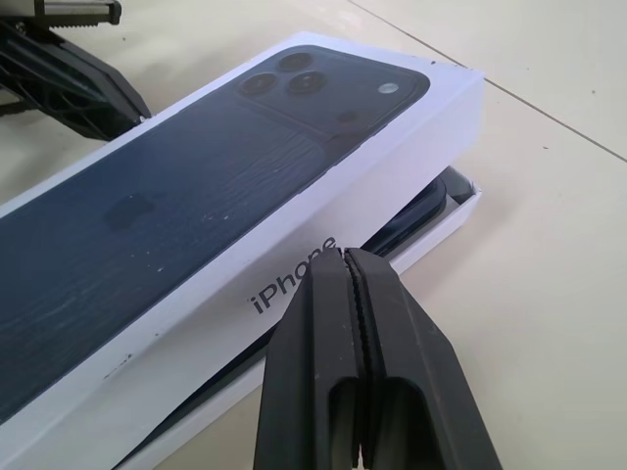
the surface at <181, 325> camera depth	3.6 in
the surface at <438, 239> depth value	6.2 in
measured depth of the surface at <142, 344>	3.4 in
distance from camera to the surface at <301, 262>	4.2 in
